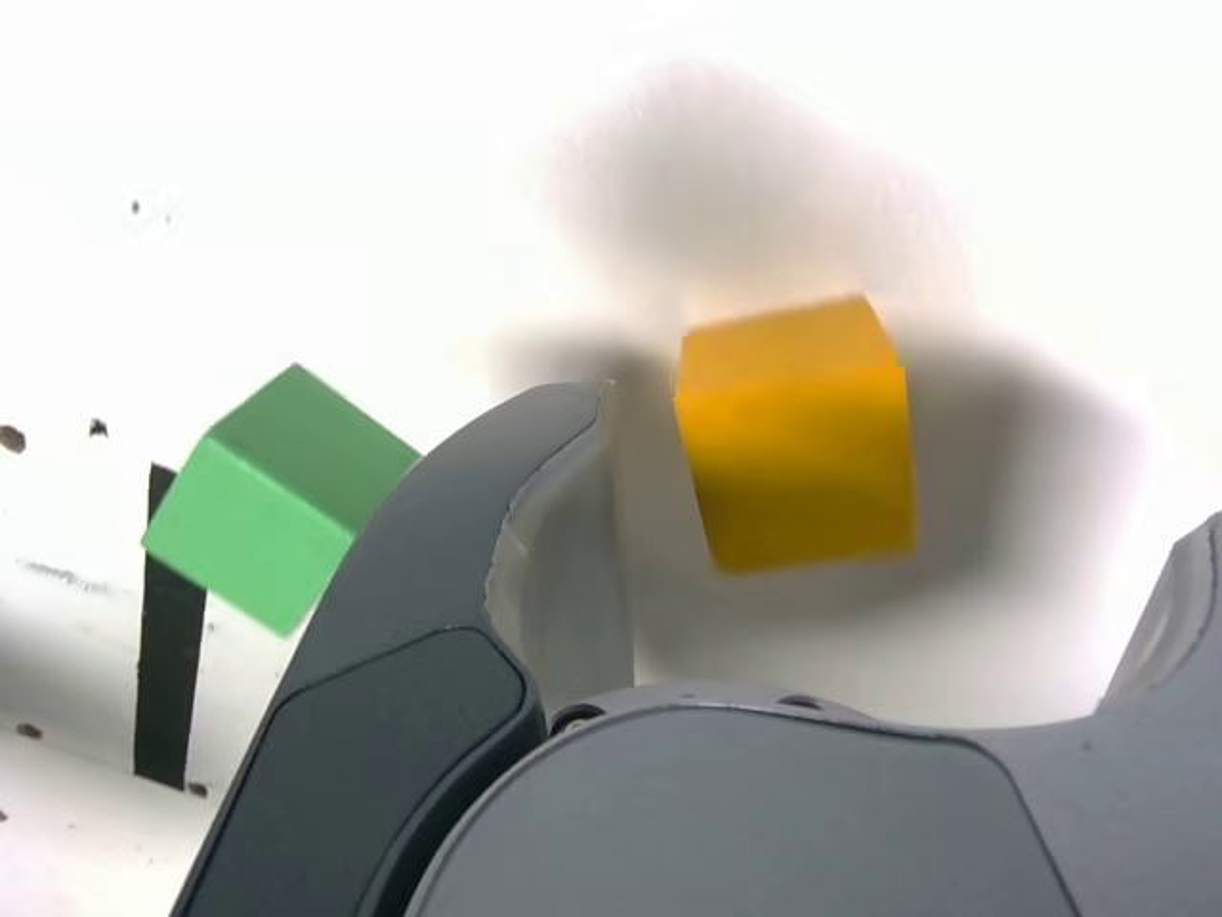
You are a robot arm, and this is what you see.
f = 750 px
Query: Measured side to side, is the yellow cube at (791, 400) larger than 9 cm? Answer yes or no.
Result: No
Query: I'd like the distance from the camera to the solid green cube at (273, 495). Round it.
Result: 16 cm.
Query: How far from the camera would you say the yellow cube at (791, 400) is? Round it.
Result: About 13 cm.
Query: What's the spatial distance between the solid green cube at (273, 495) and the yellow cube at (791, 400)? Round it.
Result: My estimate is 11 cm.
